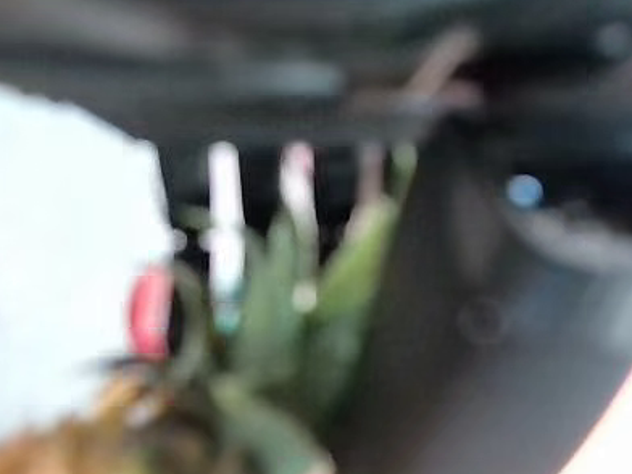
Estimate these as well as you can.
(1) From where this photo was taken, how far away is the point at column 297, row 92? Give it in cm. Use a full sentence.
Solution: The camera sees the point at column 297, row 92 at a depth of 5.7 cm.
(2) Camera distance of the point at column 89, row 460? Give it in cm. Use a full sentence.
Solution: Seen from the camera, the point at column 89, row 460 lies at a depth of 8.2 cm.
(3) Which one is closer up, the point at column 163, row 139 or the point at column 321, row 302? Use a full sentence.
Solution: Of the point at column 163, row 139 and the point at column 321, row 302, nearest the camera position is the point at column 163, row 139.
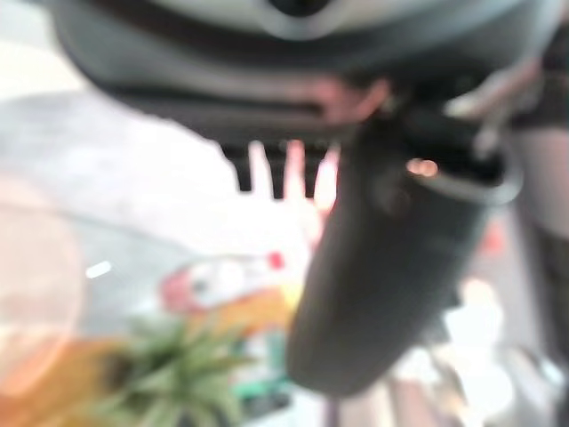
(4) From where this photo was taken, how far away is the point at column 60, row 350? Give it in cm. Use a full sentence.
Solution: The camera sees the point at column 60, row 350 at a depth of 21.0 cm.
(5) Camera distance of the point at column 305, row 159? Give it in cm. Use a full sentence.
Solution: Seen from the camera, the point at column 305, row 159 lies at a depth of 11.5 cm.
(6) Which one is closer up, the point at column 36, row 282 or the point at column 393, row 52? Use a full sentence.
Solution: Of the point at column 36, row 282 and the point at column 393, row 52, nearest the camera position is the point at column 393, row 52.
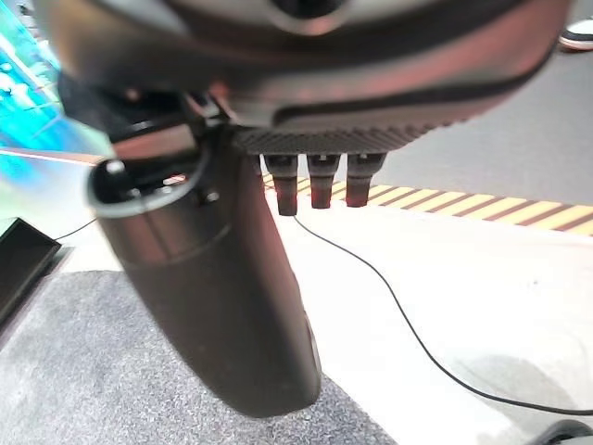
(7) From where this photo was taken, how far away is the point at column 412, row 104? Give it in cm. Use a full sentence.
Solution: The camera sees the point at column 412, row 104 at a depth of 5.5 cm.
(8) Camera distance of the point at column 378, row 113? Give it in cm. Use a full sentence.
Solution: Seen from the camera, the point at column 378, row 113 lies at a depth of 5.7 cm.
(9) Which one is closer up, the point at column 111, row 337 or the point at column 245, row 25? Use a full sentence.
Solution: Of the point at column 111, row 337 and the point at column 245, row 25, nearest the camera position is the point at column 245, row 25.
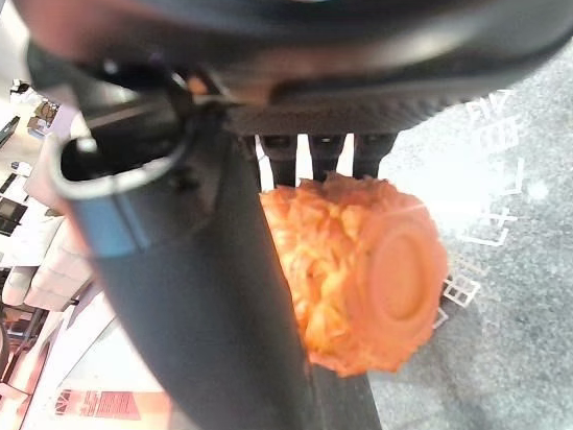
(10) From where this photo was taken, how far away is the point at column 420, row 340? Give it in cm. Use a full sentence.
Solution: The camera sees the point at column 420, row 340 at a depth of 10.7 cm.
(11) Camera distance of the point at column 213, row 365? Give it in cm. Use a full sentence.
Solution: Seen from the camera, the point at column 213, row 365 lies at a depth of 5.9 cm.
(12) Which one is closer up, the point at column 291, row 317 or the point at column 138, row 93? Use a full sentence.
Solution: Of the point at column 291, row 317 and the point at column 138, row 93, nearest the camera position is the point at column 138, row 93.
